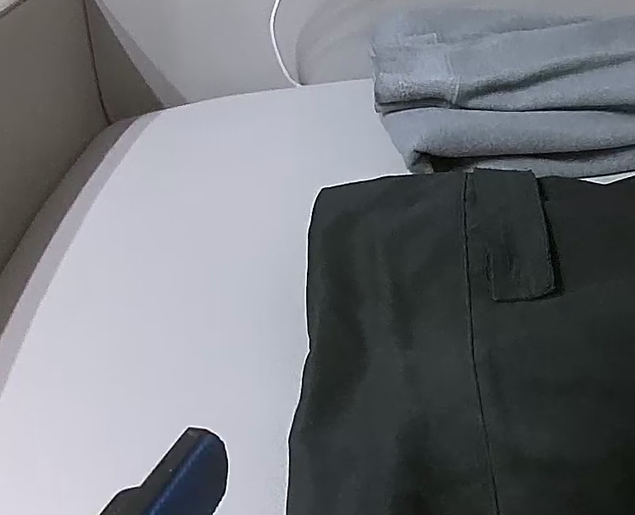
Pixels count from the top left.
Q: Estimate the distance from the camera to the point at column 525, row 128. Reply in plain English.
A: The camera is separated from the point at column 525, row 128 by 31.7cm.
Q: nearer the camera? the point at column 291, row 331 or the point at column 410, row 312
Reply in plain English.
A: Of the point at column 291, row 331 and the point at column 410, row 312, nearest the camera position is the point at column 410, row 312.
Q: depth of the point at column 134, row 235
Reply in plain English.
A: By my estimate, the point at column 134, row 235 is 37.2cm from the camera.
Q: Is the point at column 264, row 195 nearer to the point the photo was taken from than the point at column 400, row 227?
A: no
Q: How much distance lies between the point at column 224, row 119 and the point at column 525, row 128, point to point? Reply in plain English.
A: The distance of the point at column 224, row 119 from the point at column 525, row 128 is about 29.5cm.
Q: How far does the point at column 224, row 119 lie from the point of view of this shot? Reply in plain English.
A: Looking through the camera, the point at column 224, row 119 is about 49.9cm away.
